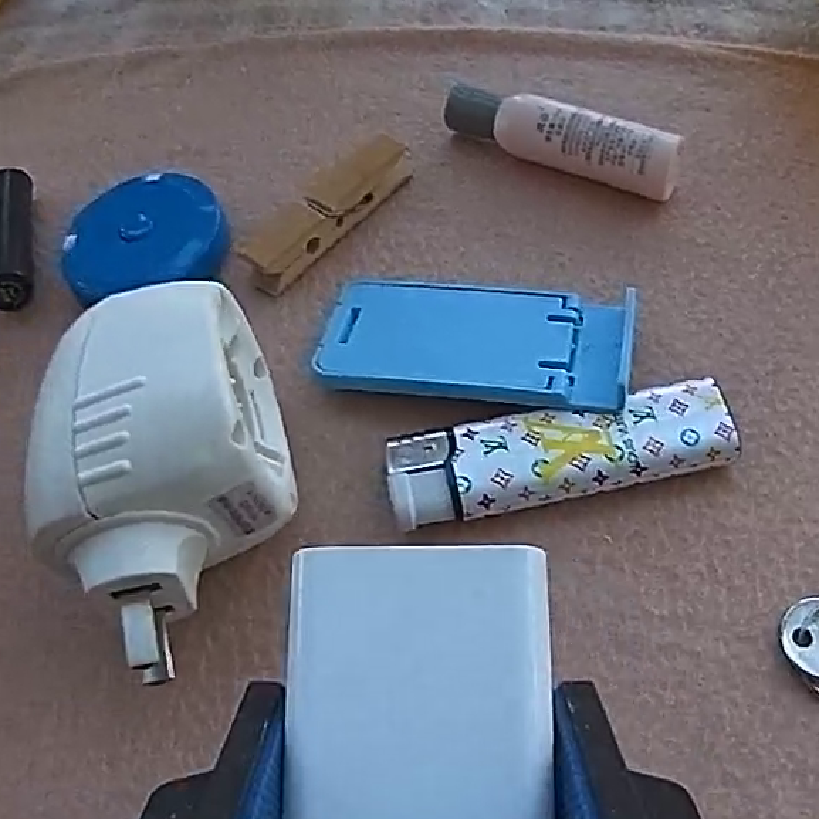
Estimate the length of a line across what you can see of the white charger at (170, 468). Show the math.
Physical size ≈ 6.0 cm
Opposite edges: (64, 335), (239, 553)
Size in pixels = √((239 − 64)² + (553 − 335)²) = 280 px
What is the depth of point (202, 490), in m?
0.17
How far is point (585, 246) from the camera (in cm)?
23.7
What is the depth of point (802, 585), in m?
0.19
